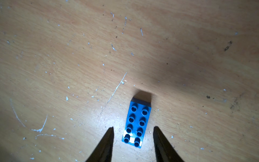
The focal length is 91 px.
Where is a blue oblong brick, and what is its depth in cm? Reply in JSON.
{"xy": [138, 112], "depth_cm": 13.1}
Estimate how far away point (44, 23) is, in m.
0.162
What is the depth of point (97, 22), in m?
0.146
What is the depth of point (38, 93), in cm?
17.9
